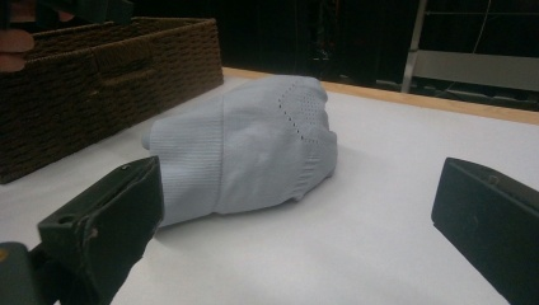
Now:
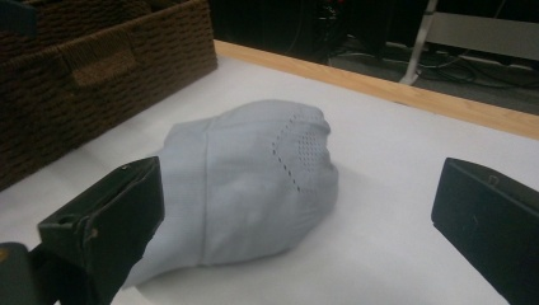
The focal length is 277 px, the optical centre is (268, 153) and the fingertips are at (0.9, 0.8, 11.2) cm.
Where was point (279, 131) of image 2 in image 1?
[283, 91]
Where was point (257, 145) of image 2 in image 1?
[265, 100]
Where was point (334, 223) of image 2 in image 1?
[335, 184]
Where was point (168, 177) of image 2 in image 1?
[190, 123]
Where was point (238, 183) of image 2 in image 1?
[250, 129]
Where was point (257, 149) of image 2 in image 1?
[265, 103]
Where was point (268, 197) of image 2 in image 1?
[276, 141]
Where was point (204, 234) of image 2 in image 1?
[220, 171]
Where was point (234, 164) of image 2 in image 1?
[246, 113]
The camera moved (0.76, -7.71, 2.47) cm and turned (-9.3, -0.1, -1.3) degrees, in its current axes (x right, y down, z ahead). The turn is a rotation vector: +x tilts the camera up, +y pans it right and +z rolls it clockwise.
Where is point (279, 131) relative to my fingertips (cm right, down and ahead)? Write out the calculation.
In image 1: (283, 91)
Lens distortion: small
With the camera's turn undone = (283, 91) rotated by (9.3, 0.1, 1.3) degrees = (286, 42)
Disparity in y = 42 − 131 = -89 px
Pixels from centre = 42 − 153 = -111 px
Depth = (focal length × move down − pixels from centre × move ahead) ÷ disparity = (277 × (-7.71) − (-111) × 2.47) ÷ (-89) = (-2135.67 − (-274.17)) ÷ (-89) = -1861.5 ÷ (-89) = 20.9 cm
Right of the camera = (x − centre x) × depth ÷ focal length = (279 − 268) × 20.9 ÷ 277 = 0.8 cm
Down from the camera = (y − centre y) × depth ÷ focal length = (131 − 153) × 20.9 ÷ 277 = -1.7 cm
From the fingertips = (right, down, depth) − fingertips = (0.8, -1.7, 20.9) − (0.9, 0.8, 11.2) = (-0.1, -2.5, 9.7) cm
Would the fingertips close on that exact spot? no
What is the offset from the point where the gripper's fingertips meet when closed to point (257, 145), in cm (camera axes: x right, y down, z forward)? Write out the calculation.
In image 1: (265, 100)
Lens distortion: small
With the camera's turn undone = (265, 100) rotated by (9.3, 0.1, 1.3) degrees = (267, 51)
Disparity in y = 51 − 145 = -94 px
Pixels from centre = 51 − 153 = -102 px
Depth = (focal length × move down − pixels from centre × move ahead) ÷ disparity = (277 × (-7.71) − (-102) × 2.47) ÷ (-94) = (-2135.67 − (-251.94)) ÷ (-94) = -1883.73 ÷ (-94) = 20.0 cm
Right of the camera = (x − centre x) × depth ÷ focal length = (257 − 268) × 20.0 ÷ 277 = -0.8 cm
Down from the camera = (y − centre y) × depth ÷ focal length = (145 − 153) × 20.0 ÷ 277 = -0.6 cm
From the fingertips = (right, down, depth) − fingertips = (-0.8, -0.6, 20.0) − (0.9, 0.8, 11.2) = (-1.7, -1.4, 8.8) cm
Would the fingertips close on that exact spot? no
